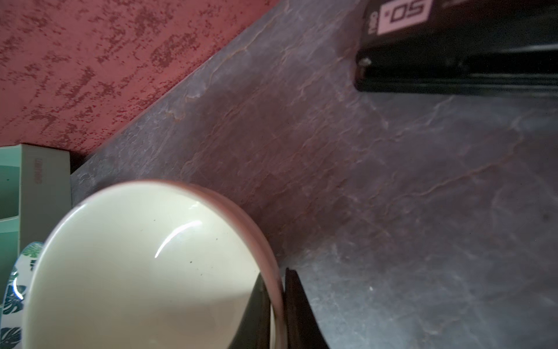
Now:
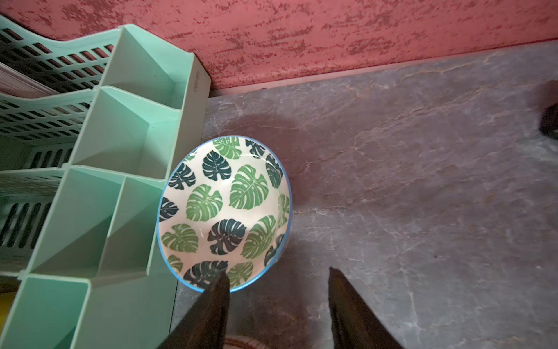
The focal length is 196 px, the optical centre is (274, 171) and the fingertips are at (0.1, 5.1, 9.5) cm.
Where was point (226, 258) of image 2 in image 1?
out of view
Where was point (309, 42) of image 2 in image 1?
[108, 80]
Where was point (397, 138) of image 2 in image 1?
[215, 158]
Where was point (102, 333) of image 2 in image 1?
out of view
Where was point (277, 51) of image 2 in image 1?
[91, 103]
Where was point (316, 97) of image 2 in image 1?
[144, 137]
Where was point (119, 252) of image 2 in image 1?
out of view
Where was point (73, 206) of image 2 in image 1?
out of view
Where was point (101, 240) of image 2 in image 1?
out of view
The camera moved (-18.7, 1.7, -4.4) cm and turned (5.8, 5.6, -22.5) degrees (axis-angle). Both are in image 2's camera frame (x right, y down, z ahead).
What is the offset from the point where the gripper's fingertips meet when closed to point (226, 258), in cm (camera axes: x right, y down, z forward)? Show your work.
Same point in image 1: out of view, so can't triangulate
Depth by eye ≈ 18.4 cm
Right of the camera ≈ -4.6 cm
Down from the camera ≈ 7.6 cm
Offset = (right, down, depth) - fingertips = (-4.6, 7.6, 18.4) - (0.1, 5.1, 9.5) = (-4.7, 2.5, 8.9) cm
Between the fingers? no
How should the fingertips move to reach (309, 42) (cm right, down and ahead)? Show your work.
Same point in image 1: (108, 80)
Lens distortion: small
Corrected for the turn = (108, 80) rotated by (-5.8, -5.6, 22.5) degrees = (130, 36)
Shift in x = 130 - 309 = -179 px
Pixels from centre = 130 - 274 = -144 px
Depth = (focal length * move right - pixels from centre * move ahead) / shift = (196 * (-18.7) - (-144) * (-4.4)) / (-179) = (-3665.2 - 633.6) / (-179) = -4298.8 / (-179) = 24.0 cm
Right of the camera ≈ 4.2 cm
Down from the camera ≈ -14.7 cm
Offset = (right, down, depth) - fingertips = (4.2, -14.7, 24.0) - (0.1, 5.1, 9.5) = (4.1, -19.8, 14.5) cm
Between the fingers? no
